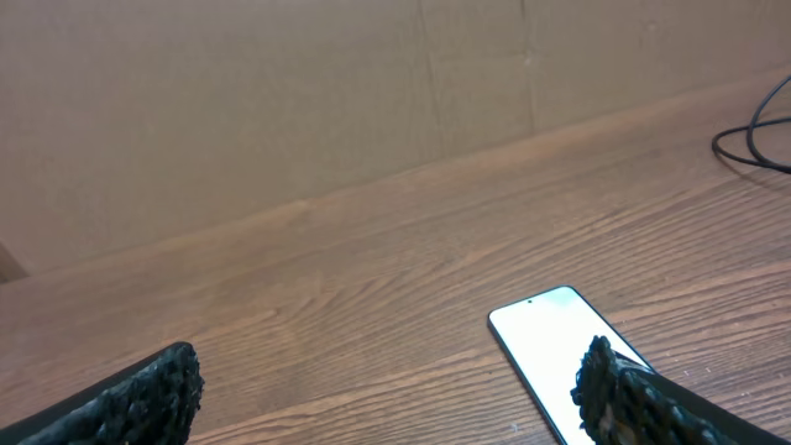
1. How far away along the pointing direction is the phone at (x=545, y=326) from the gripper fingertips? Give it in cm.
16.2 cm along the approach axis.
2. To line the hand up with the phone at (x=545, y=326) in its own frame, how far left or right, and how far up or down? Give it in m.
It's 0.111 m right and 0.127 m down in the gripper's frame.
